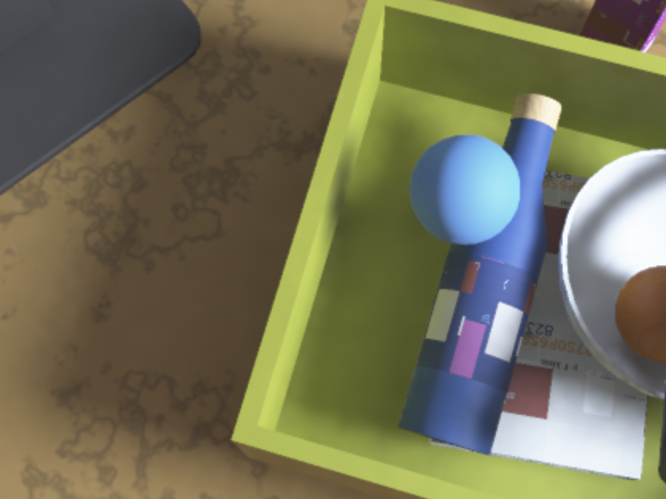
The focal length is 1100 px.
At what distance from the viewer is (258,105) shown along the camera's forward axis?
814 millimetres

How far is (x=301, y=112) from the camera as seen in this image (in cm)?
81.2

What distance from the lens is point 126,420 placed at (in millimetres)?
754

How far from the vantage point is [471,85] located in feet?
2.552

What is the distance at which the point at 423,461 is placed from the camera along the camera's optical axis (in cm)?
74.1

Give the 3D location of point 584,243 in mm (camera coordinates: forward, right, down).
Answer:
(733, 166, -4)

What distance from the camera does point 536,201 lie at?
706 mm

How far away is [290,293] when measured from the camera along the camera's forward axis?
2.141ft

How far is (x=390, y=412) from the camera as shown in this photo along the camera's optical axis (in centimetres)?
75.0

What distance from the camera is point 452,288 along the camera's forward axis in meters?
0.694
